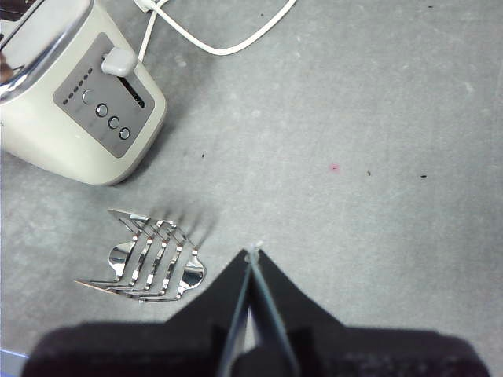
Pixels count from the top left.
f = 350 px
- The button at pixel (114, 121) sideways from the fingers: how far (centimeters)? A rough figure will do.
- Left 15 cm
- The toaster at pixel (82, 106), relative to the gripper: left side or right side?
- Left
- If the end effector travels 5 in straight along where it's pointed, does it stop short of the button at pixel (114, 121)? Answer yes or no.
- Yes
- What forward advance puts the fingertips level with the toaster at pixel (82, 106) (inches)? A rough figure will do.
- 9 in
